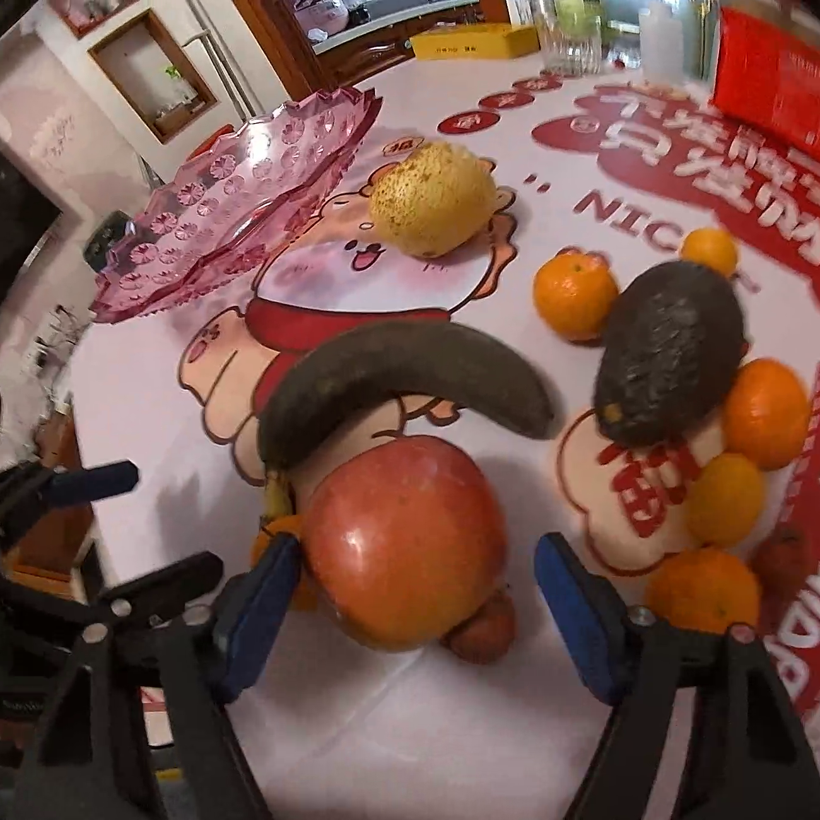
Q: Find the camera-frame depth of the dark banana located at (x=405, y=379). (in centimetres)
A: 16.1
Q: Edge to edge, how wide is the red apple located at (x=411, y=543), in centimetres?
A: 5.4
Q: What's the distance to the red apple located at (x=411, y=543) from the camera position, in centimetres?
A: 9.1
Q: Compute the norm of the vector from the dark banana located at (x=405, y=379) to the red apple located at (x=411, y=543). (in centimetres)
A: 8.6
